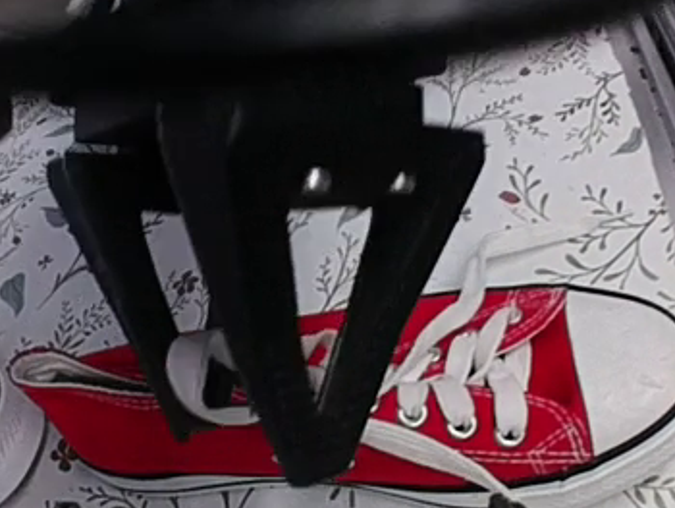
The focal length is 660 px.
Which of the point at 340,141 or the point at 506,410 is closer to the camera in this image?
the point at 340,141

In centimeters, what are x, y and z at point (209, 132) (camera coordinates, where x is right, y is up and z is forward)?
(-2.1, 2.0, 10.4)

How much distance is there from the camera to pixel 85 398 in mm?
218

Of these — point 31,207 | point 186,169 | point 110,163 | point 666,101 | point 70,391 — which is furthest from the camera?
point 31,207

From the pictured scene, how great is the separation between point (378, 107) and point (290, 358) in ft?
0.158

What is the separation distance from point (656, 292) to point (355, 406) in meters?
0.186

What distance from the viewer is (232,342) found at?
0.119 meters

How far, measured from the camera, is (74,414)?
22.3 cm

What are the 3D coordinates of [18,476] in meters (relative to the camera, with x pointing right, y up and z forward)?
(-0.132, -0.096, 0.244)

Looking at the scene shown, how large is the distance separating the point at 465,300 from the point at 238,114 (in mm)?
161

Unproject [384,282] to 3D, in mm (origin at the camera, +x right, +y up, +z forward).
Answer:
(10, -6, 137)

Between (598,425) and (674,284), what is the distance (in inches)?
4.05

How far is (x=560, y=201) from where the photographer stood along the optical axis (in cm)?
30.8

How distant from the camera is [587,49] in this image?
1.237 feet

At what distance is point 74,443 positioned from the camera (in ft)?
0.768

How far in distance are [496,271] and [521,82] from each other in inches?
5.47

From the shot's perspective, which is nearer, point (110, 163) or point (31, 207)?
point (110, 163)

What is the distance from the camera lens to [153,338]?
0.157 m

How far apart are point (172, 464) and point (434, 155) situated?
0.159 m

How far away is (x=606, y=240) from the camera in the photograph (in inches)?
11.31

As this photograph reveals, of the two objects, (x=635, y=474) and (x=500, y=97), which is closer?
(x=635, y=474)

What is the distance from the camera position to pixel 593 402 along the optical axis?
0.644 feet

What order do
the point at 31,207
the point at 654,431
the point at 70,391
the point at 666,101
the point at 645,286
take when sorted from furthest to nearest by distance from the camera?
the point at 31,207
the point at 666,101
the point at 645,286
the point at 70,391
the point at 654,431
